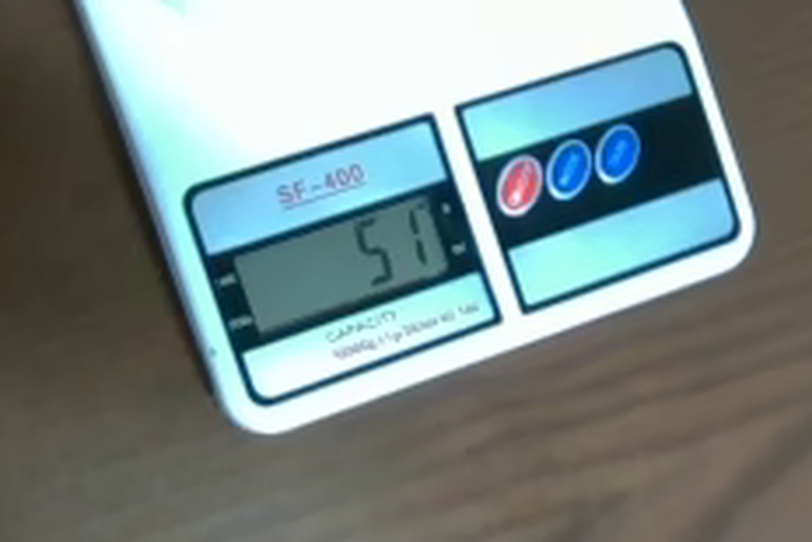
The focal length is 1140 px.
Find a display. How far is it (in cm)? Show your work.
Pixel: (369, 257)
Edge pixels: (247, 295), (437, 235)
Span in the image = √((437 - 247)² + (295 - 235)²) = 199 px
Real span ≈ 5.0 cm
Depth = focal length · real span / span in the image = 1140 · 5.0 / 199 = 28.6 cm
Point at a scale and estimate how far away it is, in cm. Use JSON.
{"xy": [425, 120], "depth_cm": 28.2}
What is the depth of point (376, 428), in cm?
29.1
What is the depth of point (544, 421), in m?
0.298
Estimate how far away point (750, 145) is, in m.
0.321
